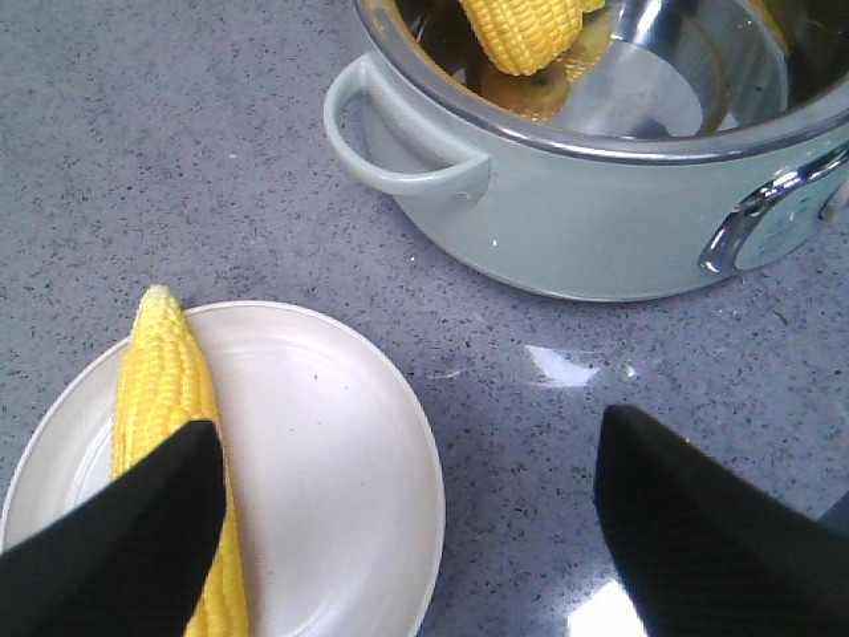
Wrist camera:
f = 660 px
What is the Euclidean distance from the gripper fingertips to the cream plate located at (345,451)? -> About 21 centimeters
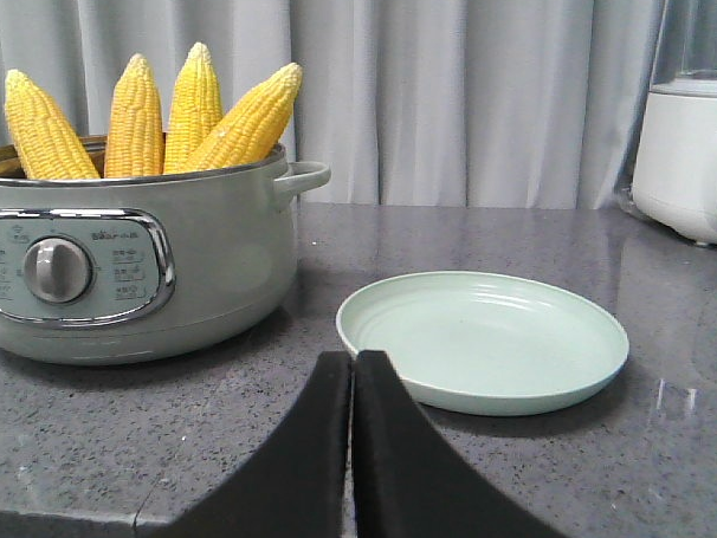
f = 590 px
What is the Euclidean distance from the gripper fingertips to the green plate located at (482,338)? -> About 33 centimeters
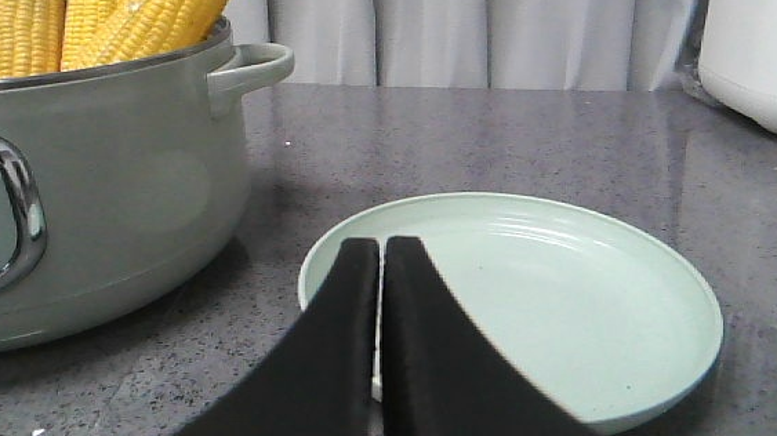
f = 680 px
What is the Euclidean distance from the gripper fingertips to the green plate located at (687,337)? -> About 24 centimeters
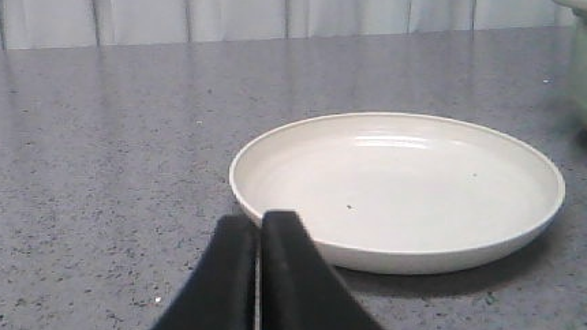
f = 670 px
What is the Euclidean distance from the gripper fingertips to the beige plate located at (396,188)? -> About 33 centimeters
